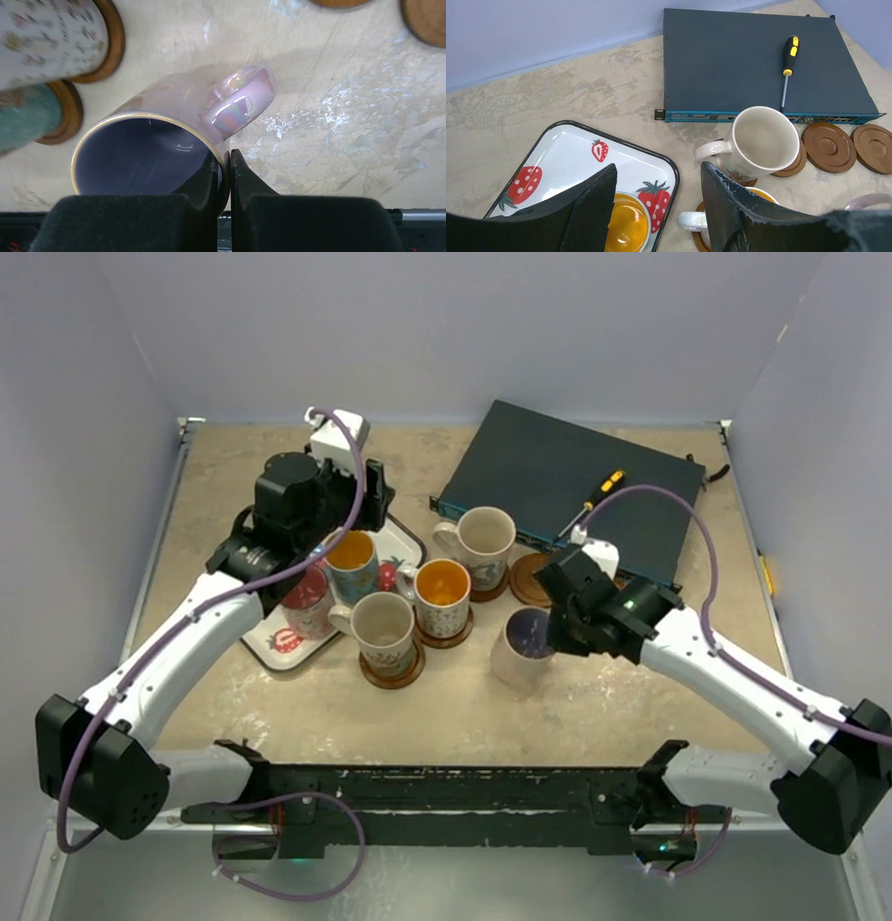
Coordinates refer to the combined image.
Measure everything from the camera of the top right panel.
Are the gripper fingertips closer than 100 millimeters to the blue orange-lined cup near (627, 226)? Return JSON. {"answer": false}
